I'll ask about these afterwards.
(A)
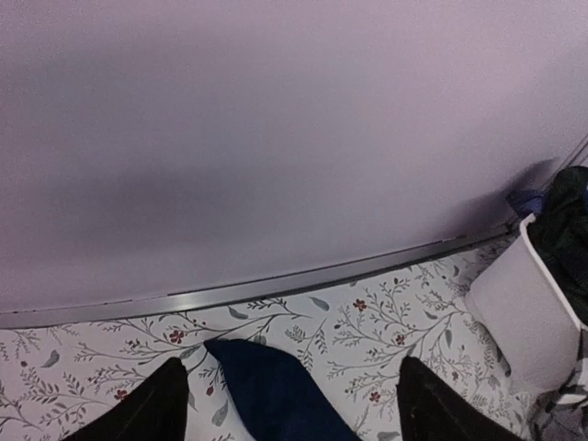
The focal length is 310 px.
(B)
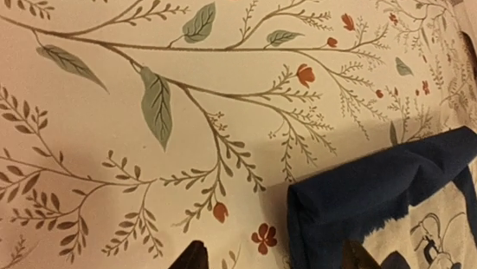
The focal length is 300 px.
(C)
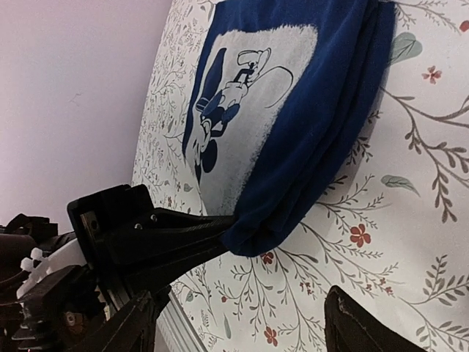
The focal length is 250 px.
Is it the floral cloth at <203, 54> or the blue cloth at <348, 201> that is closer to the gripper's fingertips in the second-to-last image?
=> the blue cloth
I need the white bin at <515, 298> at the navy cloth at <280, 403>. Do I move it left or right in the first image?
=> left
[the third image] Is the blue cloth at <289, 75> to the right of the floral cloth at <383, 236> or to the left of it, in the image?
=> left
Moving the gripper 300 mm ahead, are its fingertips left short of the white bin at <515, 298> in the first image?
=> no
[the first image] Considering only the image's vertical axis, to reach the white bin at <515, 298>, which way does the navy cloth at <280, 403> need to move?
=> up
